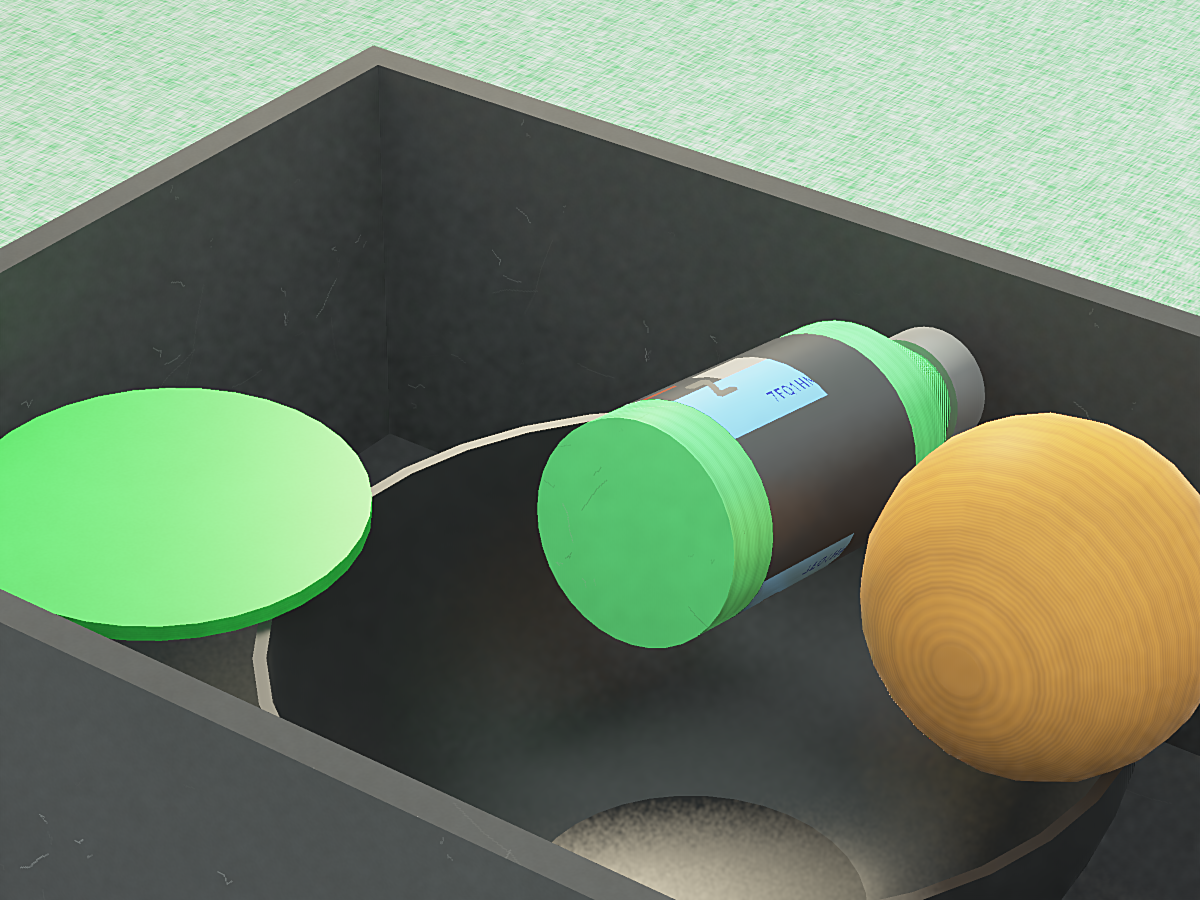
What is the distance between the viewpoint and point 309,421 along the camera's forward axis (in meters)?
0.830

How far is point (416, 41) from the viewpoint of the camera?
3002 millimetres

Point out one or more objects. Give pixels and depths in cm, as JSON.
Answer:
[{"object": "bottle", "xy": [746, 475], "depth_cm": 72.8}]

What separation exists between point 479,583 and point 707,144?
2.016m

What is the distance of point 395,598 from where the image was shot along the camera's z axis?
2.711 ft

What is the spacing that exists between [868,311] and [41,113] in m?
2.101

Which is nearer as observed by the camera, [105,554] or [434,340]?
[105,554]

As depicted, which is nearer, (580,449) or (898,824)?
(580,449)

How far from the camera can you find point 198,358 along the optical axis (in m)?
0.903

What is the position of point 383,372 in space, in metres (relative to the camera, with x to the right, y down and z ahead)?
(-0.062, -0.022, 0.976)

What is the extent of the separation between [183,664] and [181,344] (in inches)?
3.28

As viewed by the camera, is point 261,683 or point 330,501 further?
point 330,501

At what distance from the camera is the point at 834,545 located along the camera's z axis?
0.761 meters

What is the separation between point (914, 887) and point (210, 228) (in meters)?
0.252

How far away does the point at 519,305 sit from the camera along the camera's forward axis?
3.067 feet

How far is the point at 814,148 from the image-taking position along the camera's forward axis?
2830mm

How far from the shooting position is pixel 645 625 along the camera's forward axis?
74.1 cm

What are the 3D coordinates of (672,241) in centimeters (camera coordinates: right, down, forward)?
(1.9, -5.4, 89.1)
